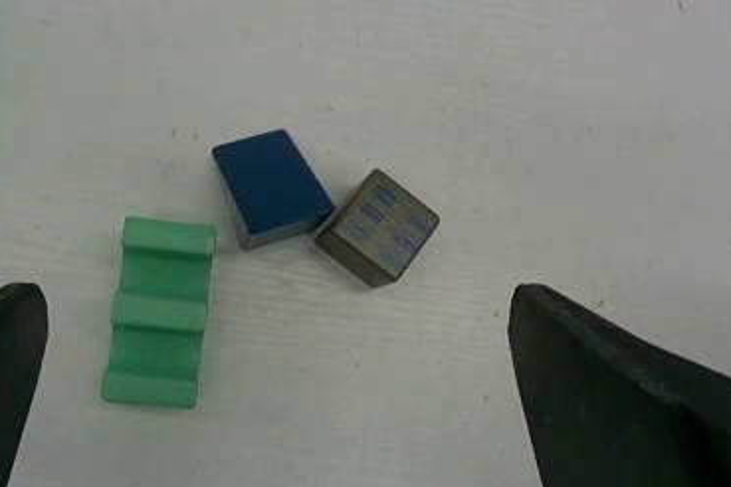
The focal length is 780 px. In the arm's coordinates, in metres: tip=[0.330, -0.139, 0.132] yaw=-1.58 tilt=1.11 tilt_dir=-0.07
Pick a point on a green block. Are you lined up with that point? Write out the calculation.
Green block: at (165, 280)
Spot straight below the gripper: (231, 377)
Gap right in the picture ≈ -0.024 m
Gap up in the picture ≈ 0.031 m
Picture right, in the arm's axes = (cos(yaw), sin(yaw)) = (cos(-1.58), sin(-1.58)) = (-0.009, -1.000)
Picture up, in the arm's axes = (-sin(yaw), cos(yaw)) = (1.000, -0.009)
Move = gap right × picture right + gap up × picture up = -0.024 × (-0.009, -1.000) + 0.031 × (1.000, -0.009) = (0.031, 0.024) m
Goal = tip + move = (0.330, -0.139) + (0.031, 0.024) = (0.361, -0.115) m
Length of the move = √(0.031² + 0.024²) = 0.039 m
Lined up (within 0.02 m)? 0.039 ≥ 0.02, so no
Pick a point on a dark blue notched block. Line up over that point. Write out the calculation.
Dark blue notched block: at (280, 200)
Spot straight below the gripper: (231, 377)
Gap right in the picture ≈ 0.012 m
Gap up in the picture ≈ 0.056 m
Picture right, in the arm's axes = (cos(yaw), sin(yaw)) = (cos(-1.58), sin(-1.58)) = (-0.009, -1.000)
Picture up, in the arm's axes = (-sin(yaw), cos(yaw)) = (1.000, -0.009)
Move = gap right × picture right + gap up × picture up = 0.012 × (-0.009, -1.000) + 0.056 × (1.000, -0.009) = (0.056, -0.013) m
Goal = tip + move = (0.330, -0.139) + (0.056, -0.013) = (0.386, -0.152) m
Length of the move = √(0.056² + (-0.013)²) = 0.057 m
Lined up already (within 0.02 m)? 0.057 ≥ 0.02, so no
